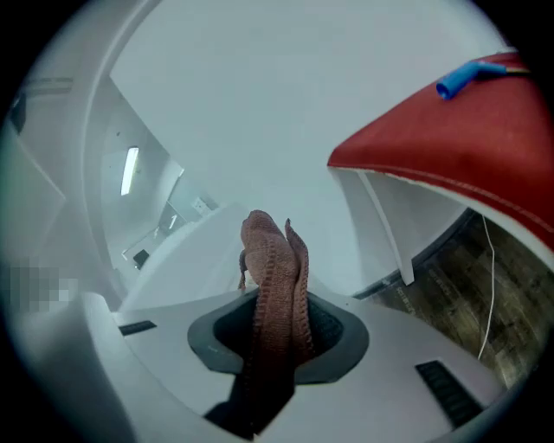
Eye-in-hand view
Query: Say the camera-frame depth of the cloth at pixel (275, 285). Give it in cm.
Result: About 8.5 cm.
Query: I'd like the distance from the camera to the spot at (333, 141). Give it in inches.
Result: About 12.5 in.
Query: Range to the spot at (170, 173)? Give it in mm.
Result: About 2352 mm.
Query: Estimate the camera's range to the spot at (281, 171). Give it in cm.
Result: About 37.3 cm.
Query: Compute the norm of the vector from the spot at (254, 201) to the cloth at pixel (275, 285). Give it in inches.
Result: About 14.5 in.
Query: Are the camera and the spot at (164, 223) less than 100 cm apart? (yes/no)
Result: No.
